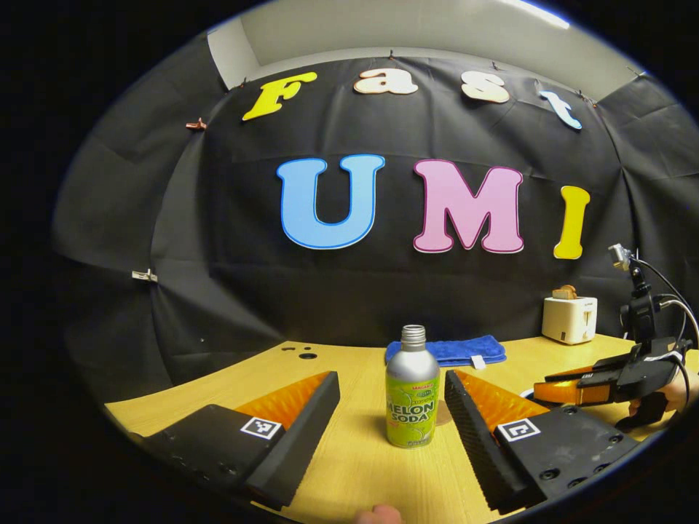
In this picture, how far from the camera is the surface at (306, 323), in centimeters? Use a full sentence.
The surface at (306, 323) has a depth from the camera of 64.9 cm.
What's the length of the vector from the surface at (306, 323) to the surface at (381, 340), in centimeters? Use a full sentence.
As the crow flies, the surface at (306, 323) to the surface at (381, 340) is 22.2 cm.
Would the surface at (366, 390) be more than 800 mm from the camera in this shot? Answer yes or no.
no
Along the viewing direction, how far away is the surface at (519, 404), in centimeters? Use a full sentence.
From the lens, the surface at (519, 404) is about 6.8 cm away.
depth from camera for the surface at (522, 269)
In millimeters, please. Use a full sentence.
The camera sees the surface at (522, 269) at a depth of 544 mm.
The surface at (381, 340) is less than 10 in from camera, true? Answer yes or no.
no
